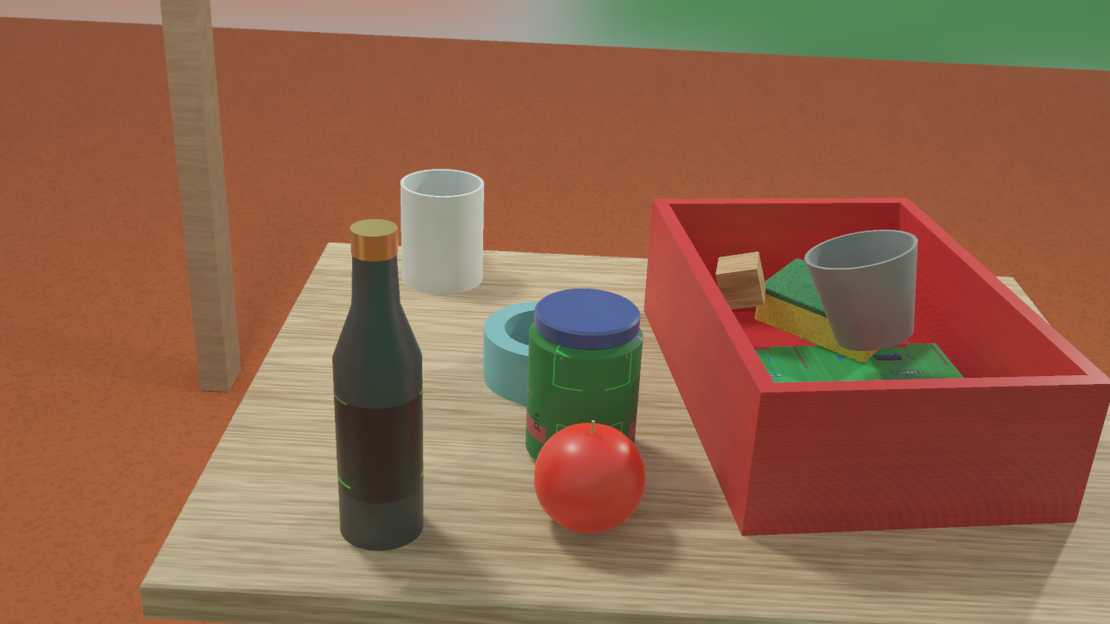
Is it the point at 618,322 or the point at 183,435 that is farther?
the point at 183,435

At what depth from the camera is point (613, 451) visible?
0.82 meters

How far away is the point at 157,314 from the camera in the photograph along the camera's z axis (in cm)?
274.3

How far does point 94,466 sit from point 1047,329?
69.97 inches

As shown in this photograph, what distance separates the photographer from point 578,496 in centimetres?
81.2

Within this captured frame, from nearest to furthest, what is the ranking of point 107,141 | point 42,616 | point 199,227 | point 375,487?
point 375,487 < point 42,616 < point 199,227 < point 107,141

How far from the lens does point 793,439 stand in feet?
2.71

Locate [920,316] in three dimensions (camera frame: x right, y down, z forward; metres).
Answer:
(0.348, 0.005, 1.122)

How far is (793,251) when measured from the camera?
1173mm

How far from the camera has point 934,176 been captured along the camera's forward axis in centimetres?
389.5

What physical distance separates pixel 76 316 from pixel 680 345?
2068 mm

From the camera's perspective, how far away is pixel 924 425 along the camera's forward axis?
834 millimetres

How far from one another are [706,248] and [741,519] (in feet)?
1.21

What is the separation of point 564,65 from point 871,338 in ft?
13.96

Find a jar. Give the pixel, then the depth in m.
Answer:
(583, 364), 0.869 m

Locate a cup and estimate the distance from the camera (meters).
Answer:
(867,291), 0.917 meters

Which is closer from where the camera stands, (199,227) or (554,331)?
(554,331)

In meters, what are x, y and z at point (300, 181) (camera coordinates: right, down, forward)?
(-0.778, -0.399, 3.598)

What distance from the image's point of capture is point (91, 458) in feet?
7.19
